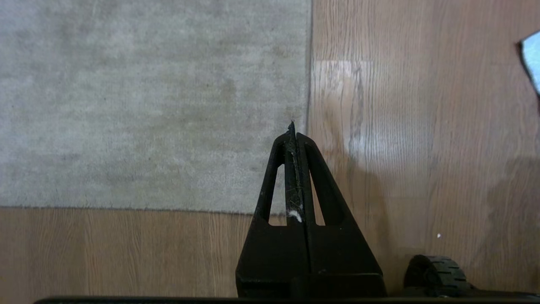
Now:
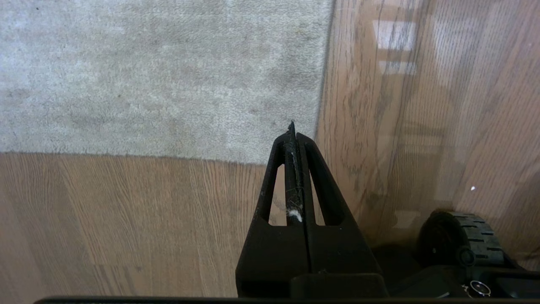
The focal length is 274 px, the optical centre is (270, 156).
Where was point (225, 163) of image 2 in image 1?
[229, 214]
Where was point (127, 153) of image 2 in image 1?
[146, 207]
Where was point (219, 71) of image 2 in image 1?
[228, 140]
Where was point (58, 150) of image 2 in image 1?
[88, 205]
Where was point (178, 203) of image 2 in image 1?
[183, 255]
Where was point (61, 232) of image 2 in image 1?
[66, 290]
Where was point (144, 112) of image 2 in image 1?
[166, 172]
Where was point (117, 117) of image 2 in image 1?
[144, 176]
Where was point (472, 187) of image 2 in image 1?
[438, 234]
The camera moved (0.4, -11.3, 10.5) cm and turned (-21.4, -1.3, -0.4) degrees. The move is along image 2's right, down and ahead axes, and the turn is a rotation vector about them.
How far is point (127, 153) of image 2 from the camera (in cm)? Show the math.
Same point in image 1: (146, 207)
Lens distortion: small
Corrected for the turn = (146, 207) rotated by (21.4, 1.3, 0.4) degrees = (153, 103)
Disparity in y = 103 - 153 = -50 px
Pixels from centre = 103 - 156 = -53 px
Depth = (focal length * move down - pixels from centre * move ahead) / disparity = (274 * (-11.3) - (-53) * 10.5) / (-50) = (-3096.2 - (-556.5)) / (-50) = -2539.7 / (-50) = 50.8 cm
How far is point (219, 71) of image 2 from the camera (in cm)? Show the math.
Same point in image 1: (228, 140)
Lens distortion: small
Corrected for the turn = (228, 140) rotated by (21.4, 1.3, 0.4) degrees = (231, 30)
Disparity in y = 30 - 71 = -41 px
Pixels from centre = 30 - 156 = -126 px
Depth = (focal length * move down - pixels from centre * move ahead) / disparity = (274 * (-11.3) - (-126) * 10.5) / (-41) = (-3096.2 - (-1323)) / (-41) = -1773.2 / (-41) = 43.2 cm
